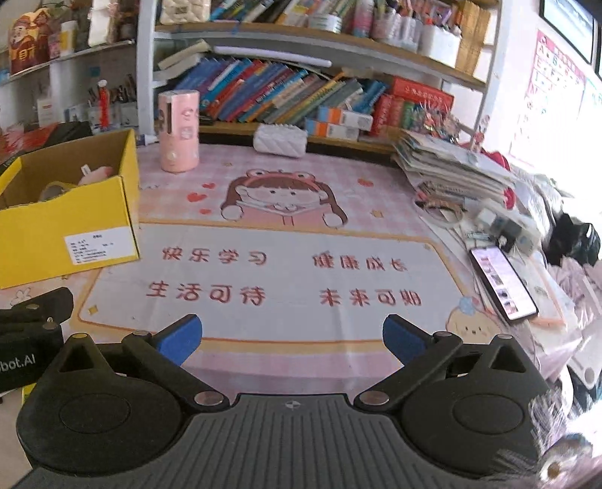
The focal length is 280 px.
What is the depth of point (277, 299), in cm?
30.3
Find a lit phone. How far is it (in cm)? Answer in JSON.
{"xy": [502, 282], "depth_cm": 34.6}
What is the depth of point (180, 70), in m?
0.576
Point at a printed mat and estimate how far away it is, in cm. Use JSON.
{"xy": [286, 278], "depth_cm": 32.9}
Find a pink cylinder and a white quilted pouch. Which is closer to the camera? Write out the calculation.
Pink cylinder: at (179, 132), depth ~ 46.5 cm
White quilted pouch: at (280, 140), depth ~ 60.4 cm
Depths: 46.5 < 60.4
Answer: pink cylinder
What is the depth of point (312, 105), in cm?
68.5
